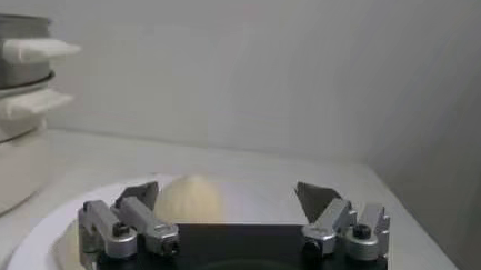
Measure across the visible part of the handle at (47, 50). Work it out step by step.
Physical size ≈ 9.0 cm
Endpoints: (2, 52), (80, 49)
Size in pixels = √((80 - 2)² + (52 - 49)²) = 78 px
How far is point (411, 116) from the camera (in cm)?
65.0
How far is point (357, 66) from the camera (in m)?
0.642
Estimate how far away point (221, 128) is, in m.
0.695
